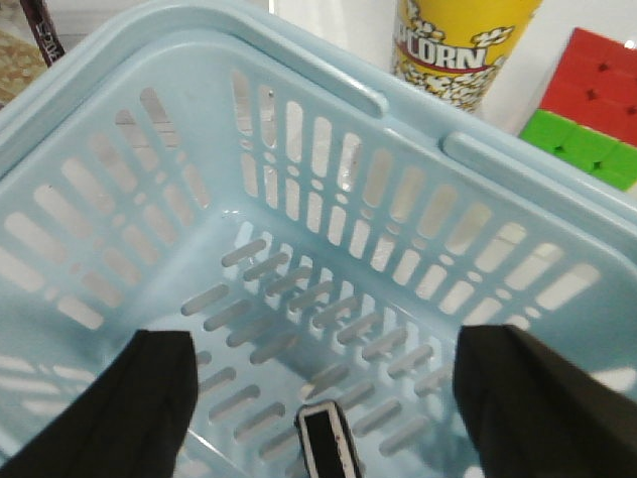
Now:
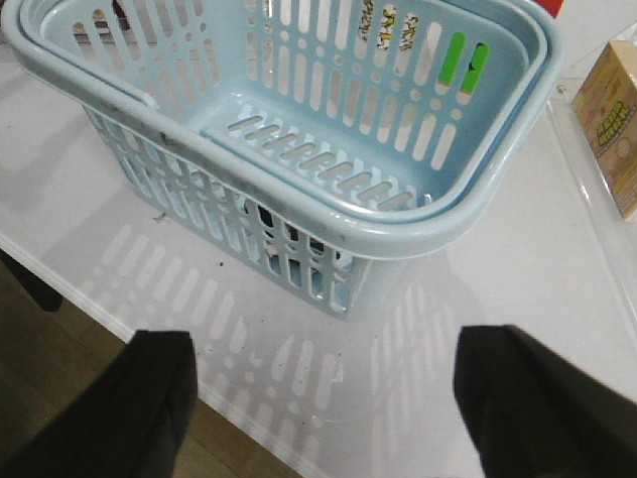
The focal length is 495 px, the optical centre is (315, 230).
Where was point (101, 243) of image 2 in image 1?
hidden
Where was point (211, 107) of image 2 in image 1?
[199, 231]
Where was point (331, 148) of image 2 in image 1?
[354, 292]
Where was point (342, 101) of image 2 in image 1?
[370, 249]
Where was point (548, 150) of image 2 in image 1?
hidden
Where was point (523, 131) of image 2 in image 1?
out of view
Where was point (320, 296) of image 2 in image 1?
out of view
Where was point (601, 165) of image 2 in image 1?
out of view
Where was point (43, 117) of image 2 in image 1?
out of view
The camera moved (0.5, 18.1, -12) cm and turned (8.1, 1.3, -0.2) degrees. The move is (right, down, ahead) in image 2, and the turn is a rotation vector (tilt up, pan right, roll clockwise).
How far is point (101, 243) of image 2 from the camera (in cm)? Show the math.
Same point in image 1: hidden, so can't triangulate
Depth: about 43.1 cm
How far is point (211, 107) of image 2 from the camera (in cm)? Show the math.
Same point in image 1: (199, 231)
Lens distortion: small
Without the rotation = (199, 231) rotated by (-8.1, -1.3, 0.2) degrees = (186, 301)
Parallax in y = 301 - 107 = 194 px
Pixels from centre = 301 - 230 = 71 px
Depth = (focal length * move down - pixels from centre * move ahead) / parallax = (495 * 18.1 - 71 * (-12)) / 194 = (8959.5 - (-852)) / 194 = 9811.5 / 194 = 50.6 cm
